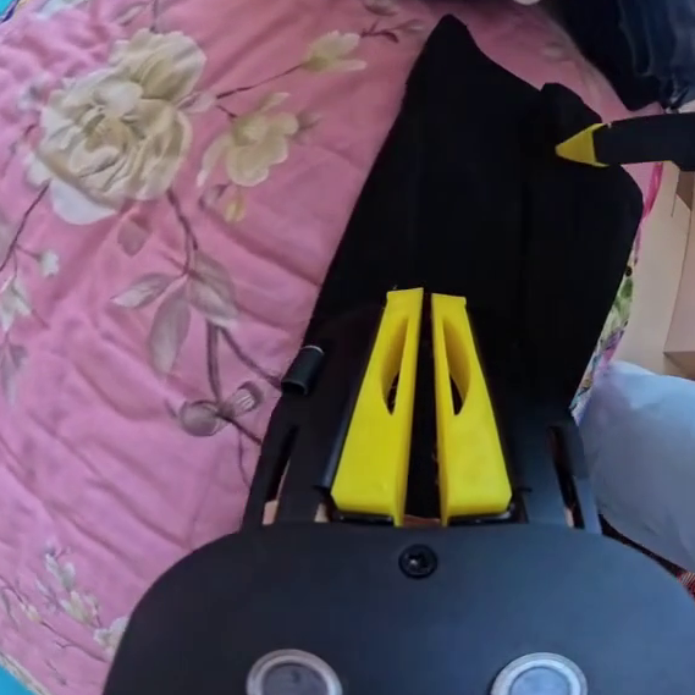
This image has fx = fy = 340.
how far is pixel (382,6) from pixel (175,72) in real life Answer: 23.2 cm
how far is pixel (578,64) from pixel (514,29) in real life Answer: 10.2 cm
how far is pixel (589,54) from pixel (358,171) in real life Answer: 40.0 cm
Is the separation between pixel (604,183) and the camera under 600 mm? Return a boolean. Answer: True
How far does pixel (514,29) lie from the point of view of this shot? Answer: 26.5 cm
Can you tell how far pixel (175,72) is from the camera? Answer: 25.5 cm
